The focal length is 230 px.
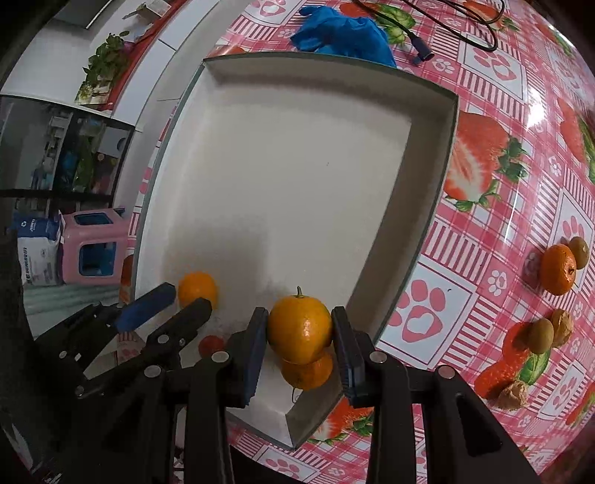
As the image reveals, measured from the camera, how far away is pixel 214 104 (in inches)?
7.02

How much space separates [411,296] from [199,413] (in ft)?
0.465

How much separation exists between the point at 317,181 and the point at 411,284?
96 mm

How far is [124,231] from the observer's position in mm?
890

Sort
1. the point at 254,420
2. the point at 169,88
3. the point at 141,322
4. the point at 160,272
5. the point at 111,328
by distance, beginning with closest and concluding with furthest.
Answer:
the point at 111,328 → the point at 141,322 → the point at 254,420 → the point at 160,272 → the point at 169,88

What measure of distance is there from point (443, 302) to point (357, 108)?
15.3 centimetres

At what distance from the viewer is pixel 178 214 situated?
0.198 meters

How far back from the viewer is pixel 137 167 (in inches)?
40.00

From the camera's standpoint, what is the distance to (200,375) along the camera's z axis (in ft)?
0.215

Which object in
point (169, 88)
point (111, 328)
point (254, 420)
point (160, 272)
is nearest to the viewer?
point (111, 328)

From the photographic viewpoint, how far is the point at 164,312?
211mm

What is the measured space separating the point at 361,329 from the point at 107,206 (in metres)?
1.552

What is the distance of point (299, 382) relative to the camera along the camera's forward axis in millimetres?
136

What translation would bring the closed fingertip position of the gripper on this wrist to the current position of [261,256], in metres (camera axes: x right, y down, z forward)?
(-0.030, -0.035, 0.042)

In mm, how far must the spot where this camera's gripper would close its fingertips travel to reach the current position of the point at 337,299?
37

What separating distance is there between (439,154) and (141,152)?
1.438 m

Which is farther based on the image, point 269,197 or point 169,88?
point 169,88

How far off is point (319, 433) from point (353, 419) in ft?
0.135

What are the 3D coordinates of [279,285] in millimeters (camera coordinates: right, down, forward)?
(-15, 23, 168)

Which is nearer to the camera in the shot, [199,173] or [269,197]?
[269,197]

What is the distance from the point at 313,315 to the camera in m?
0.107

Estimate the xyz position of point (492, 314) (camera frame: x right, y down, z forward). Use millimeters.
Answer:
(144, 45, 121)

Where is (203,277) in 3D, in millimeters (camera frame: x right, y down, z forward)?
(-76, 19, 170)

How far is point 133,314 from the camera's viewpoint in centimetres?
13.0

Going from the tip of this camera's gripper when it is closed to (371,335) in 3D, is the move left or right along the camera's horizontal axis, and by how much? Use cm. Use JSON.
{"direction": "right", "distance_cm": 4.2}

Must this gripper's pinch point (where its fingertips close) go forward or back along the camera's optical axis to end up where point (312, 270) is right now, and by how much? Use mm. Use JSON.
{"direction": "forward", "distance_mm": 31}
